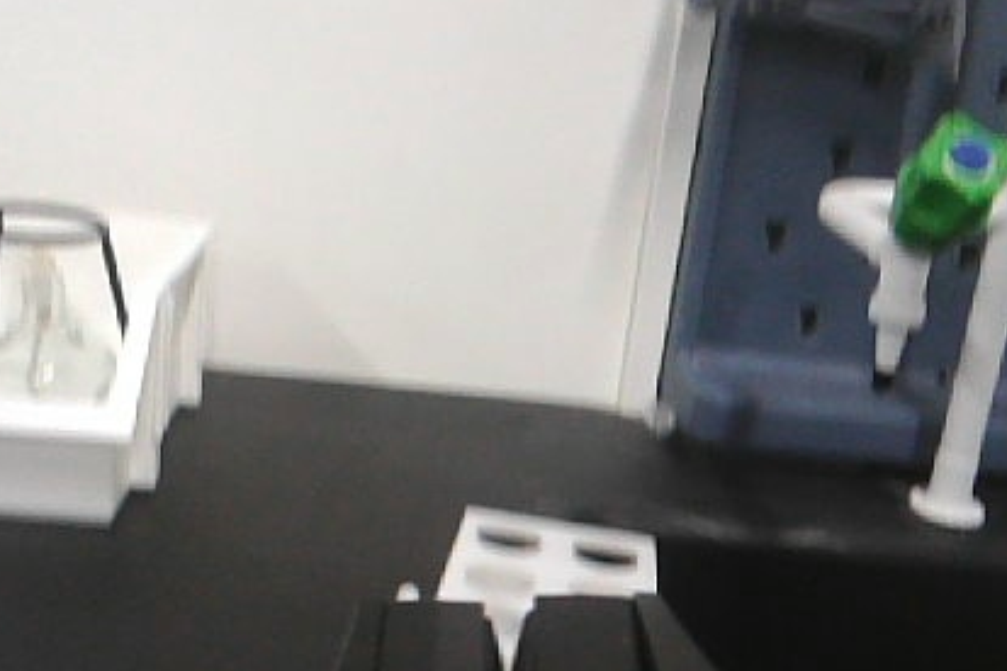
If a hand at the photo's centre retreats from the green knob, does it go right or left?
Left

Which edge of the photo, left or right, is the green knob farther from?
Left

